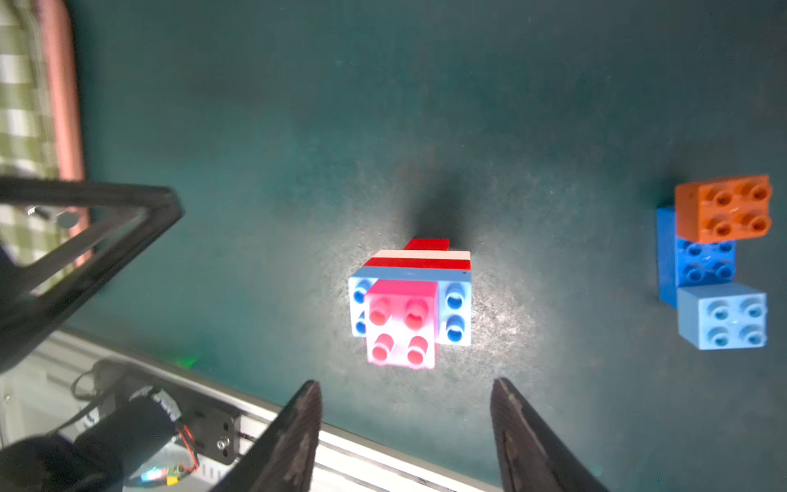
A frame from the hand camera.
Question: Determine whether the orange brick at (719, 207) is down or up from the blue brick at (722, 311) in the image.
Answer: up

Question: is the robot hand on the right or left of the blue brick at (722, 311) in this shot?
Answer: left

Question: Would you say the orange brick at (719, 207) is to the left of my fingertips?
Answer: no

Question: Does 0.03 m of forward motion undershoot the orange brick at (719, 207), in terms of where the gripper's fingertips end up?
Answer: yes

